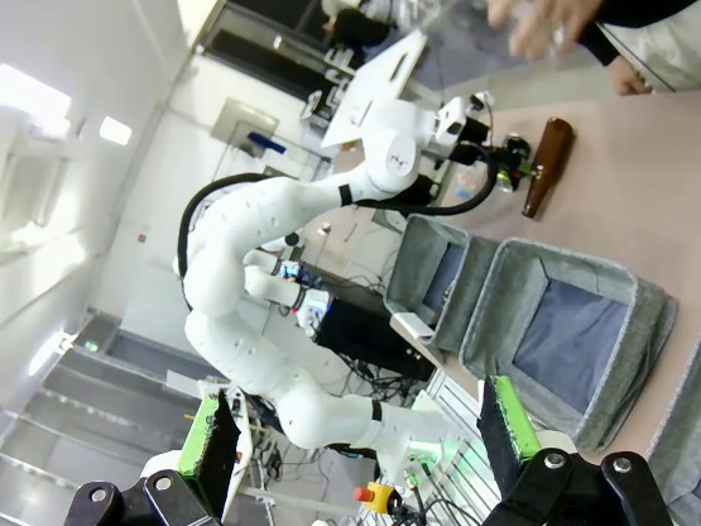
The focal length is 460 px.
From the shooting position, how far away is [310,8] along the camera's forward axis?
16.787 feet

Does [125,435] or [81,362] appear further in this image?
[81,362]

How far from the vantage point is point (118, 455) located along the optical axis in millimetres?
3087

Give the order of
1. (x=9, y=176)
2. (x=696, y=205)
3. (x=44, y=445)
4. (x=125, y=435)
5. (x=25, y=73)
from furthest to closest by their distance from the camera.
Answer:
(x=125, y=435) > (x=44, y=445) > (x=9, y=176) > (x=25, y=73) > (x=696, y=205)

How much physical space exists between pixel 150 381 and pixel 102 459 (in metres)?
1.365

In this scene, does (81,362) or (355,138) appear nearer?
(355,138)

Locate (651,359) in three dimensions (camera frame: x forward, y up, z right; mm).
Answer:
(466, -111, 363)

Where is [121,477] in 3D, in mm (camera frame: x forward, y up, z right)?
(2900, -1586, -1714)

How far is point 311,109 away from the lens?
529.3 cm

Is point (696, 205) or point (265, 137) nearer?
point (696, 205)

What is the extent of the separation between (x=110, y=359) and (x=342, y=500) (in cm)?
282.8

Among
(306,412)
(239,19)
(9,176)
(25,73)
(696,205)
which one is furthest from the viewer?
(239,19)

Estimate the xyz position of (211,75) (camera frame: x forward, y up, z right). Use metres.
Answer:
(5.130, 2.292, -1.669)

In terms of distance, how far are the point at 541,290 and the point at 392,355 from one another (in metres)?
1.396

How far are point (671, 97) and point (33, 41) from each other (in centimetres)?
258.6

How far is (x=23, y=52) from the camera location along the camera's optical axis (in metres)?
1.726

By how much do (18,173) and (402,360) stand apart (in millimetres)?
2339

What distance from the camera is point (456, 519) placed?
32.93 inches

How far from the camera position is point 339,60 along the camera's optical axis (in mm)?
4836

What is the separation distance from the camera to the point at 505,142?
0.893 metres

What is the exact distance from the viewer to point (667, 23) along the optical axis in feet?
1.670

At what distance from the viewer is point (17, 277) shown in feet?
8.059

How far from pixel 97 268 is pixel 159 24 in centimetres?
282.3
